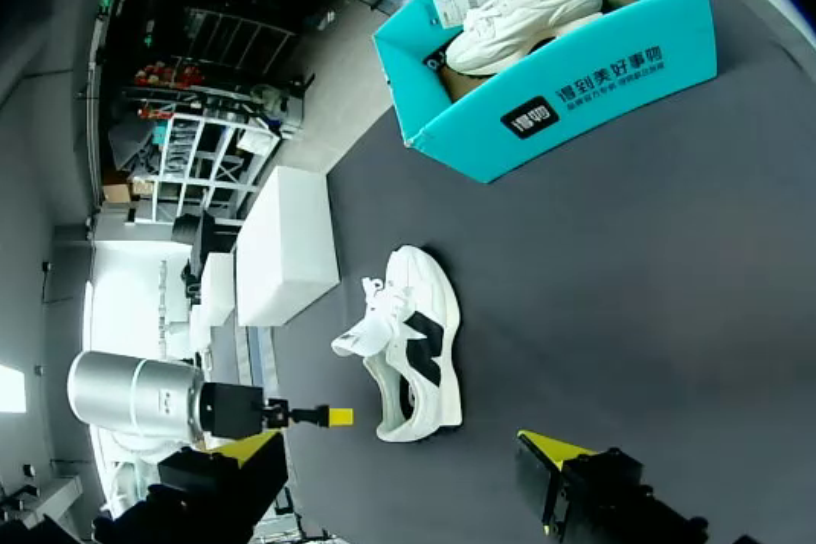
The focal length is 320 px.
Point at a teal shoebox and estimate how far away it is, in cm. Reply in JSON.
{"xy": [455, 134], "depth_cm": 30.7}
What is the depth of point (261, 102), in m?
2.556
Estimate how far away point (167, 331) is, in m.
3.280
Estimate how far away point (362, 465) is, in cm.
65.9
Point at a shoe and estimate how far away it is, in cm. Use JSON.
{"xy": [403, 337], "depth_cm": 42.9}
